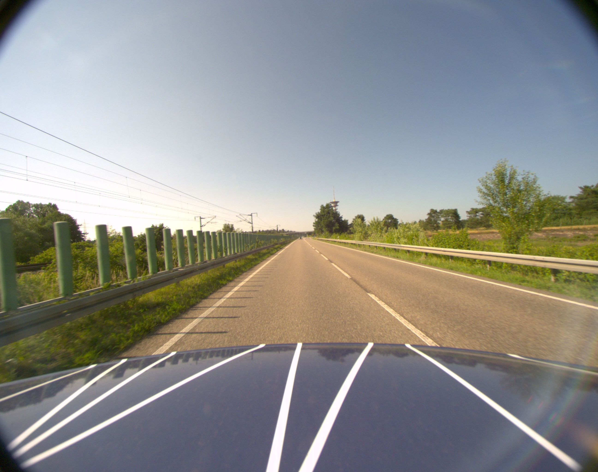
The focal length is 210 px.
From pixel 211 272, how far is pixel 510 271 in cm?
1203

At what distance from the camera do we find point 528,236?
8.53 metres

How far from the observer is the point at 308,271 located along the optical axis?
32.6 ft

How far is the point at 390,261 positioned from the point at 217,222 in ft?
163

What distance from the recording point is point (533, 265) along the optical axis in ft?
20.4

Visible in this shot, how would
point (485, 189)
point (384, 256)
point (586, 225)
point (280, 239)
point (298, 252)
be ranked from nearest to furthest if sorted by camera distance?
point (485, 189), point (384, 256), point (298, 252), point (280, 239), point (586, 225)

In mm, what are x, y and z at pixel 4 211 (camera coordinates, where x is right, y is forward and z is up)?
(-95983, 68179, 8735)

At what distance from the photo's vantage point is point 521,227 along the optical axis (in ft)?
28.6

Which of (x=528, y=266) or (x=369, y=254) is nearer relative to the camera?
(x=528, y=266)

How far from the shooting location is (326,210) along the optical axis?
67552 millimetres

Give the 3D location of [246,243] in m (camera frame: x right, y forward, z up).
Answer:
(-3.74, 14.76, -0.33)

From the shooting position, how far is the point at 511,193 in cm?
891

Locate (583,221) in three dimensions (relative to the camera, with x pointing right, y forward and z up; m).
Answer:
(79.33, 58.86, 4.69)

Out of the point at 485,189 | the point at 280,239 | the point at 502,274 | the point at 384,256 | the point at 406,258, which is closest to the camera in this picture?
the point at 502,274

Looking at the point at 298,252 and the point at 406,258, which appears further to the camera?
the point at 298,252

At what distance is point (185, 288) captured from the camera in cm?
662

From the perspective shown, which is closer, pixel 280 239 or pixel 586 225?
pixel 280 239

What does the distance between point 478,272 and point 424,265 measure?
2.41 metres

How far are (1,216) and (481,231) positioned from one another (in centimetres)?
14602

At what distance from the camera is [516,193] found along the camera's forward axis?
9.11m

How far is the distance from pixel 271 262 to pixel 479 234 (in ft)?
232

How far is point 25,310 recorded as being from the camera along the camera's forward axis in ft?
15.3

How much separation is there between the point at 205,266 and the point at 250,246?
304 inches
